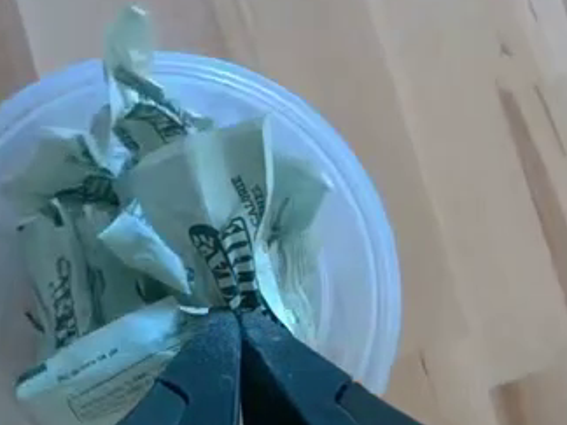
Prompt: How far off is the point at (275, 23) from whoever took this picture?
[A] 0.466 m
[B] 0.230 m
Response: [B] 0.230 m

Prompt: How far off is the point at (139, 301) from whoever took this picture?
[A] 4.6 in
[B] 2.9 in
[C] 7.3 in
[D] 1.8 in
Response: [A] 4.6 in

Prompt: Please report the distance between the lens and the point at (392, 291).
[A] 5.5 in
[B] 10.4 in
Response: [A] 5.5 in

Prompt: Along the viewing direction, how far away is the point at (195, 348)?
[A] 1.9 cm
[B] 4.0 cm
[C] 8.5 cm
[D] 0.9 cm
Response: [C] 8.5 cm

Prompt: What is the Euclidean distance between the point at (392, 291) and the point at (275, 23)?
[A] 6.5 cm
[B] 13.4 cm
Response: [B] 13.4 cm

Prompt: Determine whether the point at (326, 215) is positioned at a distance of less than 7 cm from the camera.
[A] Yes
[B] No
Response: [B] No

